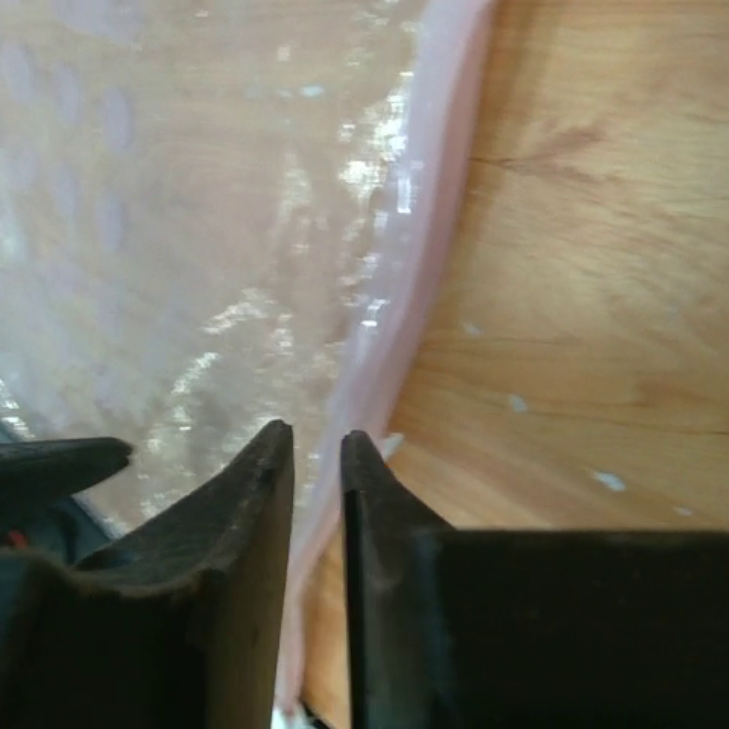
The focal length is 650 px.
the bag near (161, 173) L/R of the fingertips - left
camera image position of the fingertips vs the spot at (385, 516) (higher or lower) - higher
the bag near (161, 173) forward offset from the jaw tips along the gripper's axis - 121 millimetres
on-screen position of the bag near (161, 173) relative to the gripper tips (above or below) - above
